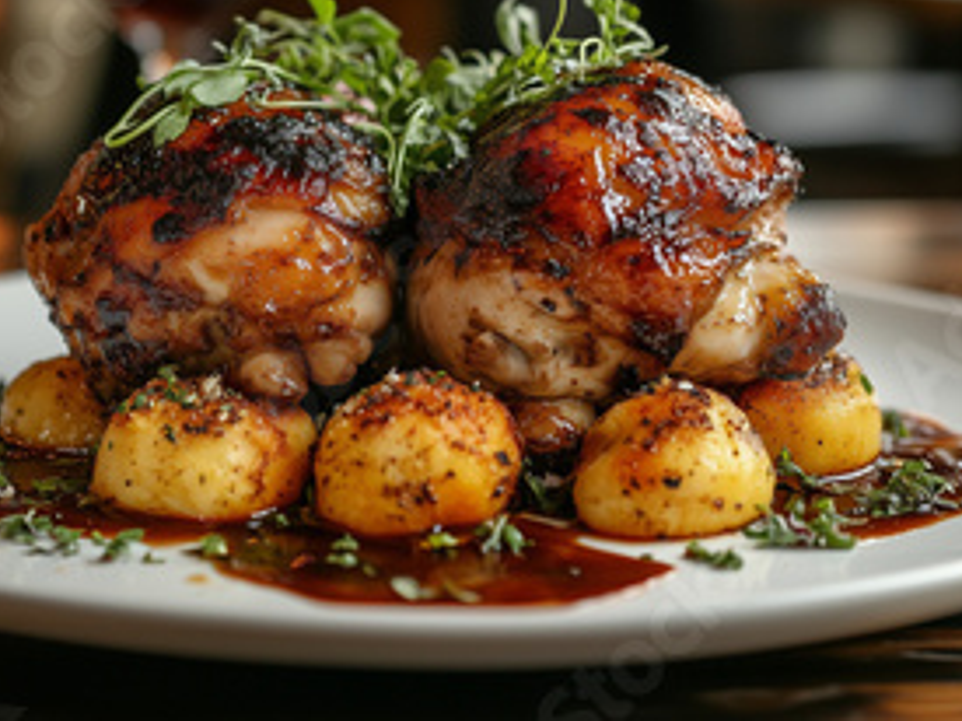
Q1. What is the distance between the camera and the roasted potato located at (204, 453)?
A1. The distance from the camera to the roasted potato located at (204, 453) is 17.7 inches.

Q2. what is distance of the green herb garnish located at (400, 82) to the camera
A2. The estimated depth of the green herb garnish located at (400, 82) from the camera is 21.0 inches.

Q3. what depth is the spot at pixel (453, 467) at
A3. The camera sees the spot at pixel (453, 467) at a depth of 17.5 inches.

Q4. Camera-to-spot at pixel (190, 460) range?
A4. The z-distance from the camera to the spot at pixel (190, 460) is 17.7 inches.

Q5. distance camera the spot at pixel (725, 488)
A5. The camera sees the spot at pixel (725, 488) at a depth of 17.4 inches.

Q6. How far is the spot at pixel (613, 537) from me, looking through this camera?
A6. From the viewpoint of this photo, the spot at pixel (613, 537) is 17.5 inches away.

